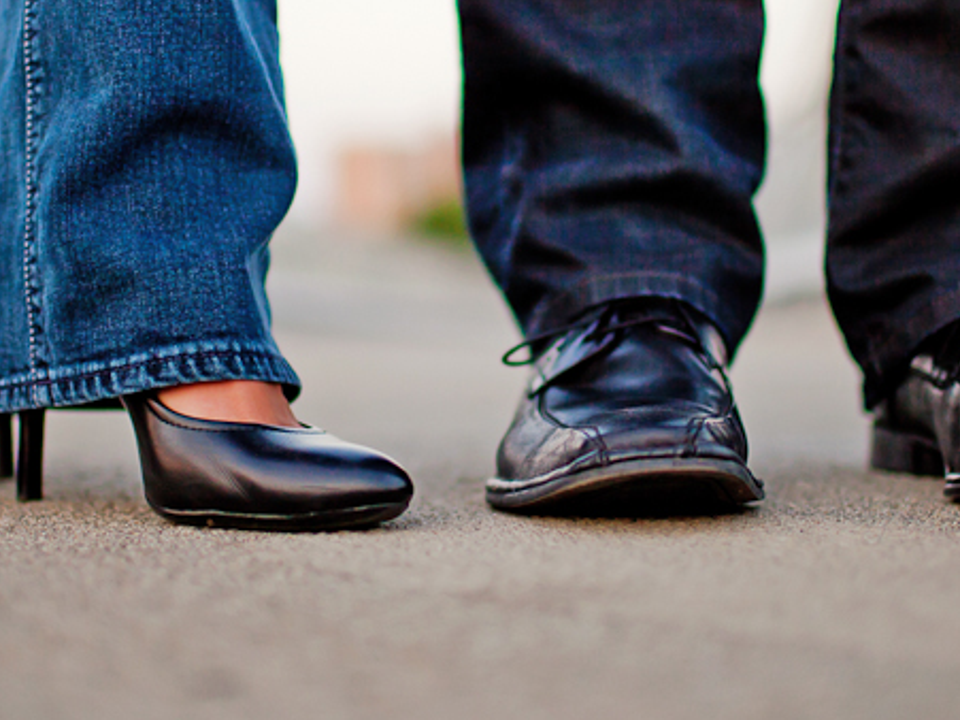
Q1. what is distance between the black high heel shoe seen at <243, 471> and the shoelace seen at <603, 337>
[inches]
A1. The distance is about 9.1 in.

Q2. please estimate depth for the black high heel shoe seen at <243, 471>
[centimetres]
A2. Roughly 72.2 cm from the viewpoint.

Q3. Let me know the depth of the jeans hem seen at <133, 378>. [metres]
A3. Depth: 0.754 m.

